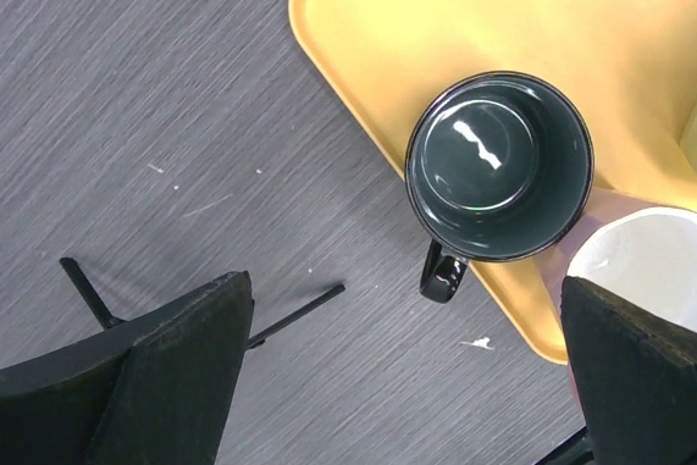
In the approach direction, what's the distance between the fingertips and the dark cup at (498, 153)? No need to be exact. Around 6 inches forward.
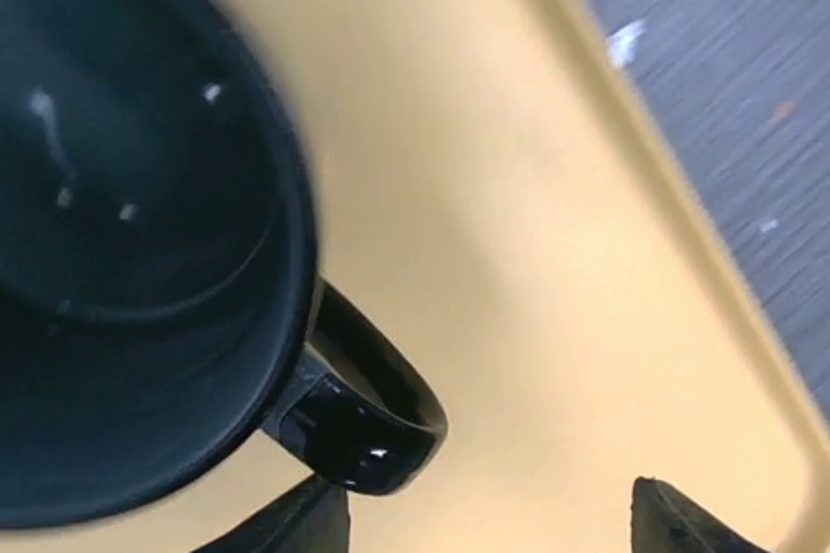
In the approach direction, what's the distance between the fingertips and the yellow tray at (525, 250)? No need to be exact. Around 3 inches forward.
